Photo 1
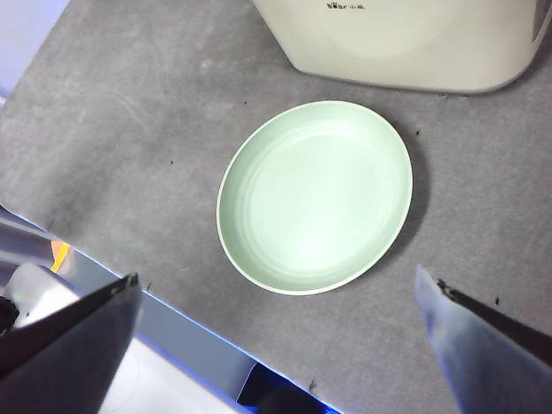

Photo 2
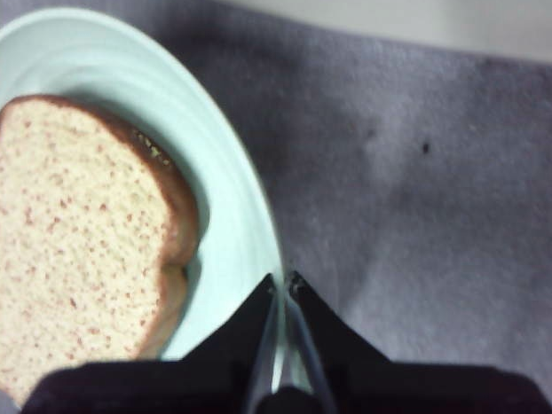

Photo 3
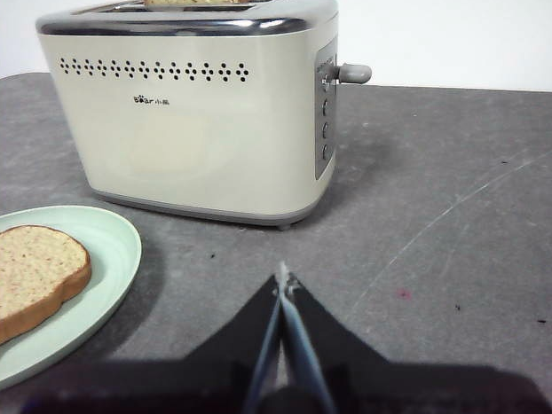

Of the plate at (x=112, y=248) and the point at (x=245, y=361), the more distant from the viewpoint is the plate at (x=112, y=248).
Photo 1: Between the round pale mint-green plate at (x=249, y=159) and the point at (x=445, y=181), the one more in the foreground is the point at (x=445, y=181).
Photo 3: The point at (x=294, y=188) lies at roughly 33.9 cm from the camera.
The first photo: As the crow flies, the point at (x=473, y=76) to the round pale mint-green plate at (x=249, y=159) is 22.2 cm.
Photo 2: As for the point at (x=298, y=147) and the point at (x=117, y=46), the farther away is the point at (x=298, y=147).
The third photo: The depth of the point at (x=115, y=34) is 30.0 cm.
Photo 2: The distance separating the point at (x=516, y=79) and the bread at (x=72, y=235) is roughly 19.5 cm.
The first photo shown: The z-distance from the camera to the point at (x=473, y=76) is 32.8 cm.
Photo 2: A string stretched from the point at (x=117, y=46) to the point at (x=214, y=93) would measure 5.4 cm.
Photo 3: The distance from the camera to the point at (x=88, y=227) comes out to 36.2 cm.
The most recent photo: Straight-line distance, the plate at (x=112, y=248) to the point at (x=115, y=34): 17.2 cm.
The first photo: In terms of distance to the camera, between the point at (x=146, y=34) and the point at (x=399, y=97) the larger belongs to the point at (x=146, y=34).
